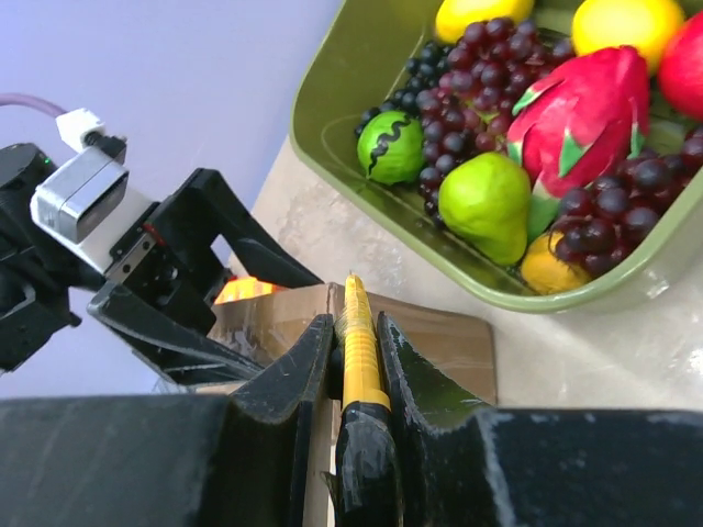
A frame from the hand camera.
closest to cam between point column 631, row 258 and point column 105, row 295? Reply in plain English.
Looking at point column 631, row 258 and point column 105, row 295, the camera sits closer to point column 631, row 258.
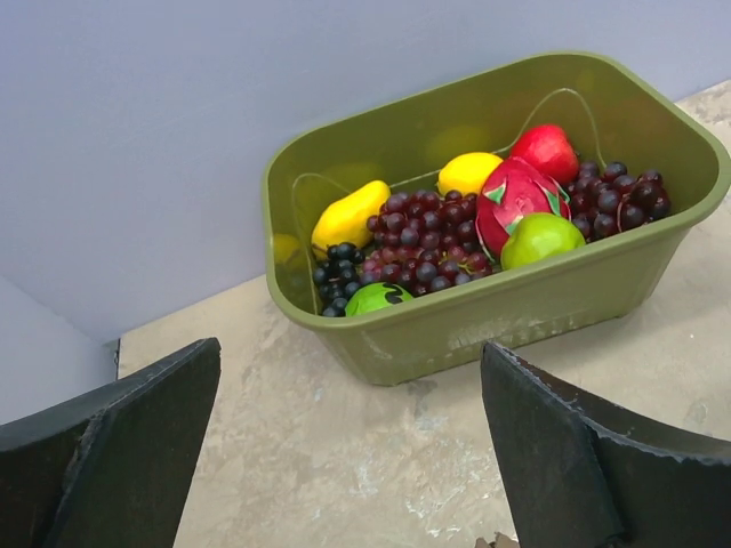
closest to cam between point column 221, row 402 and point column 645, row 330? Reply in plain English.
Looking at point column 221, row 402 and point column 645, row 330, the camera sits closer to point column 645, row 330.
